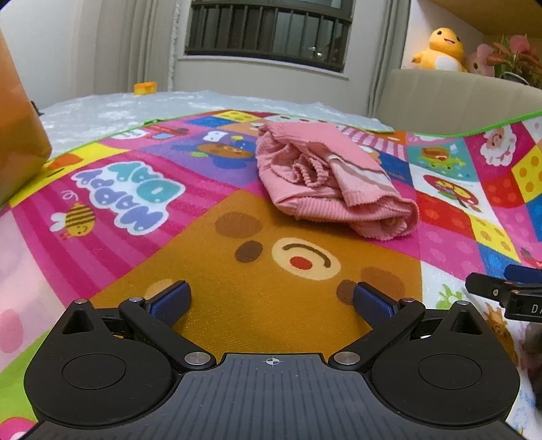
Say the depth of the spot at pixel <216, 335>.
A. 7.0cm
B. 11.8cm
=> B.
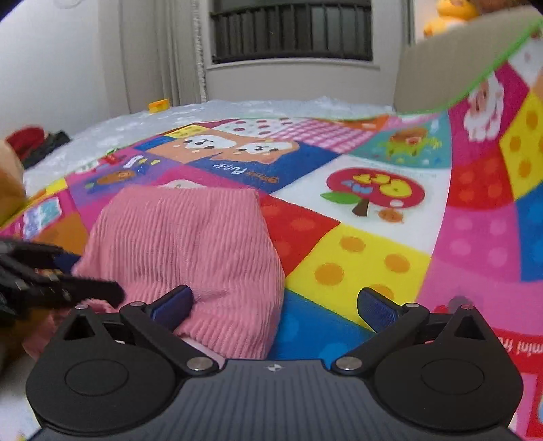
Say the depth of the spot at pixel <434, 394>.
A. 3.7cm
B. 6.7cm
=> A.
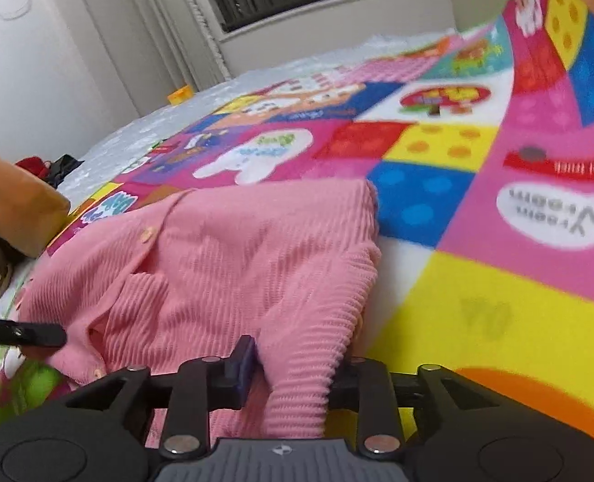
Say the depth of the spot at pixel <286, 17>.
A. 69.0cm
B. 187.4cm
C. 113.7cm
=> B.
